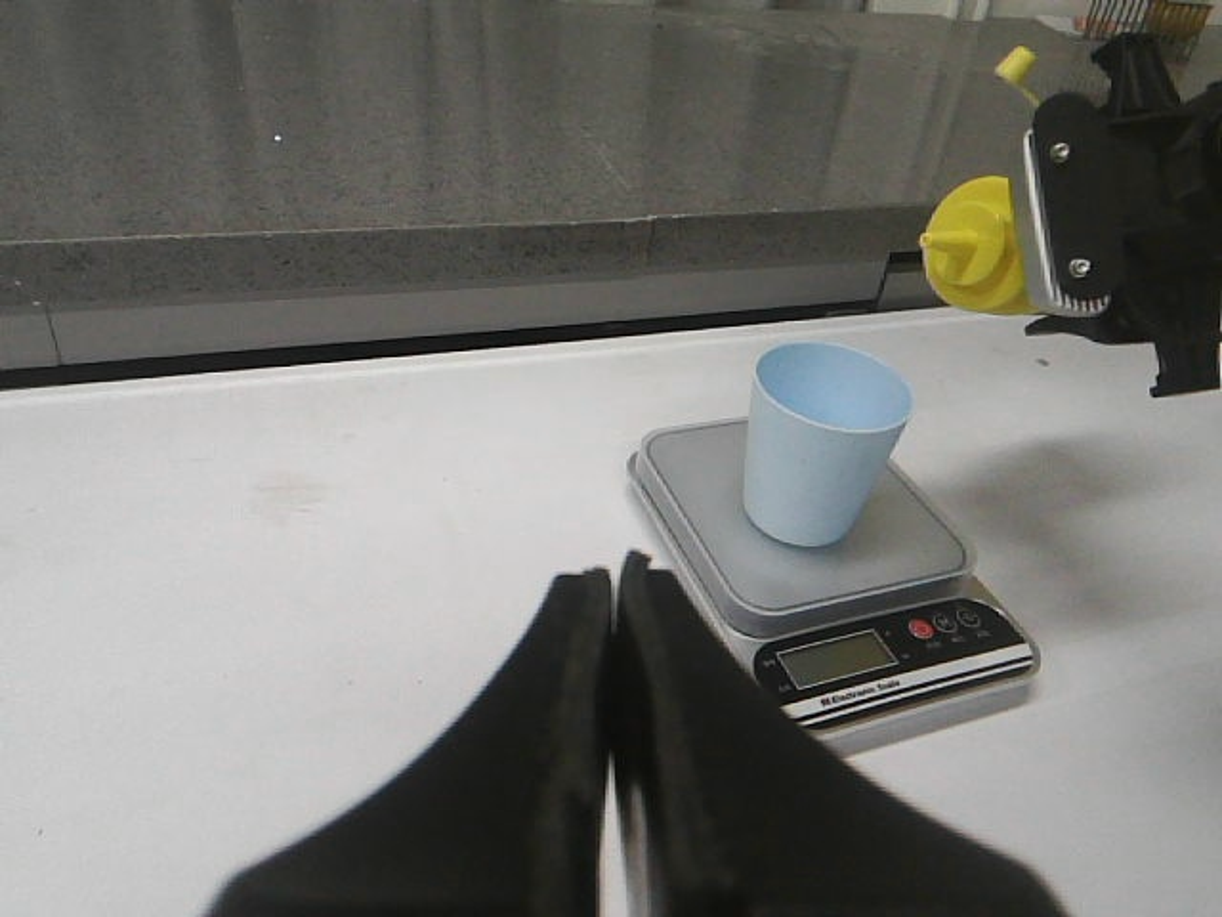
Prompt: Along the viewing direction, how far away is the cup at (827, 444) (centimeters)?
Response: About 41.6 cm.

Prompt: For the cup at (827, 444), is its width over 16 cm?
Response: Nope.

Prompt: The cup at (827, 444) is how far from the scale at (911, 549) (centimeters)?
Response: About 10.1 cm.

